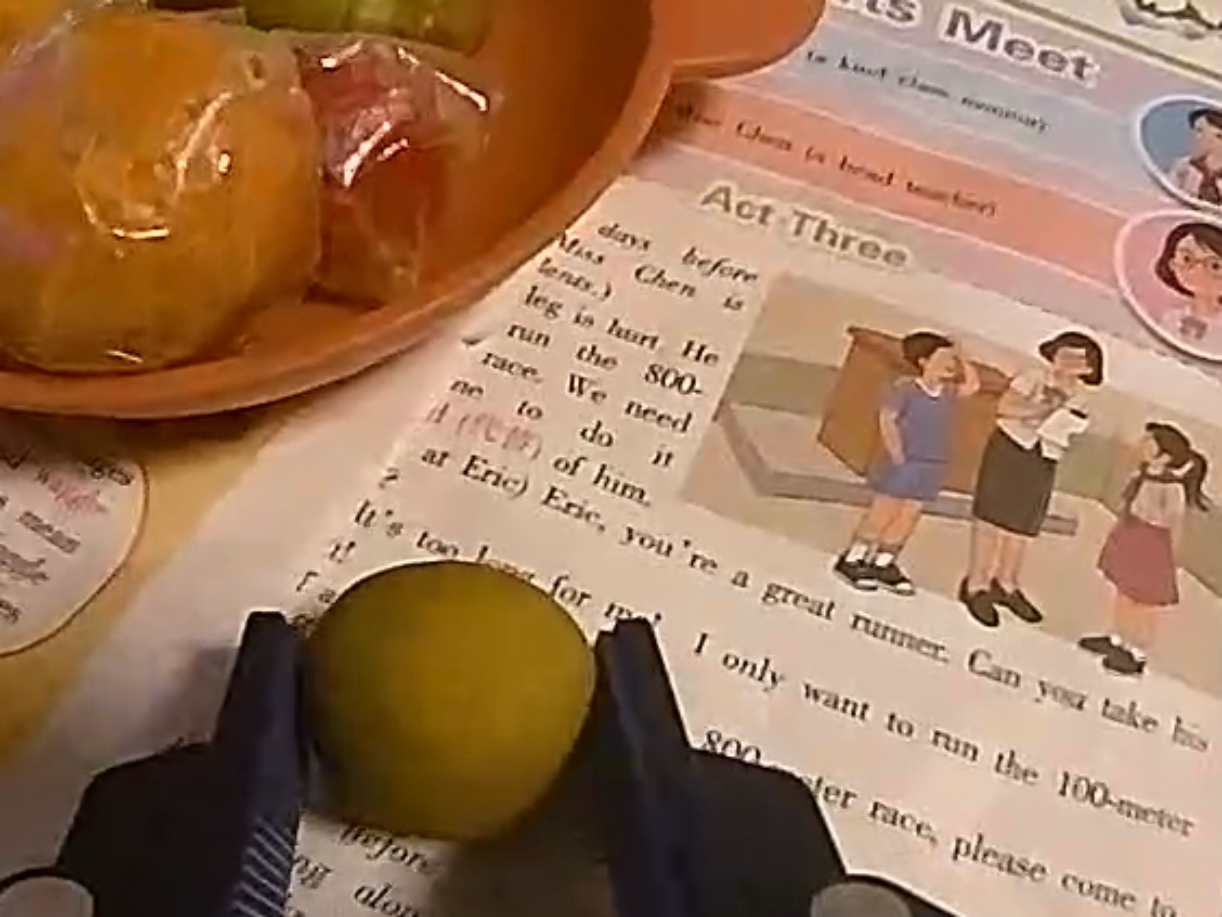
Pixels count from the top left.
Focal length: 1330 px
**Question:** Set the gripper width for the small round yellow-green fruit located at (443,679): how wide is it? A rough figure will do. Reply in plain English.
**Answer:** Something like 25 mm.

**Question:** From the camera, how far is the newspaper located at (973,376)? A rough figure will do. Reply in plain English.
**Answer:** About 155 mm from the camera.

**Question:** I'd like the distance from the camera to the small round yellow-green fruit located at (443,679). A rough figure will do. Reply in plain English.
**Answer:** It's roughly 109 mm from the lens.

